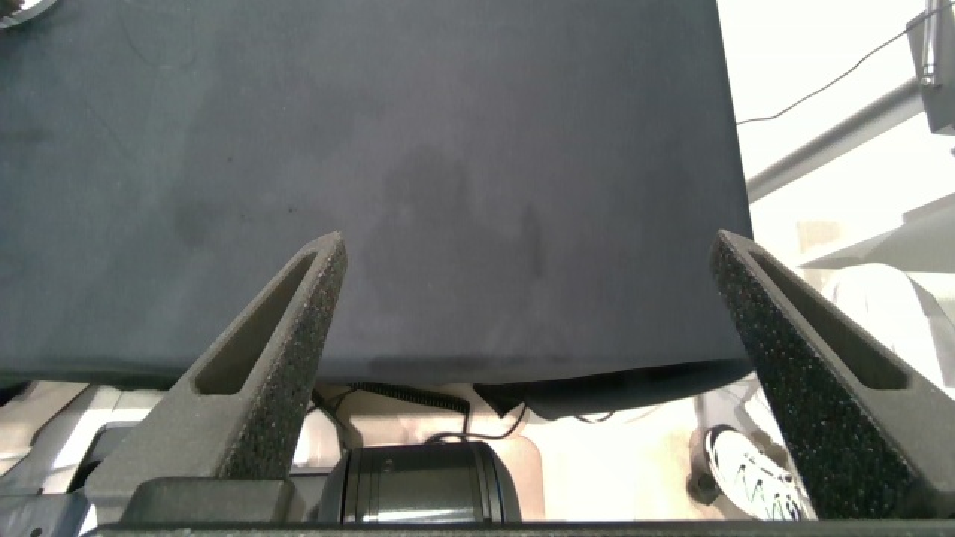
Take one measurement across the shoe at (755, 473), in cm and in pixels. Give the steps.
True span ≈ 11.7 cm
Edge pixels: (733, 501), (769, 458)
Apparent span = √((769 − 733)² + (501 − 458)²) = 56 px
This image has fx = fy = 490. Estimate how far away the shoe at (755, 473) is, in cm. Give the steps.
Depth = focal length × true span / apparent span = 490 × 11.7 / 56 = 102.4 cm
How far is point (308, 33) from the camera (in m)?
0.376
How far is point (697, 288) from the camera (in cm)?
37.8
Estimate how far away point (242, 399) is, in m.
0.076
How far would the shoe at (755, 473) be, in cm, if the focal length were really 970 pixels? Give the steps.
Depth = focal length × true span / apparent span = 970 × 11.7 / 56 = 202.7 cm
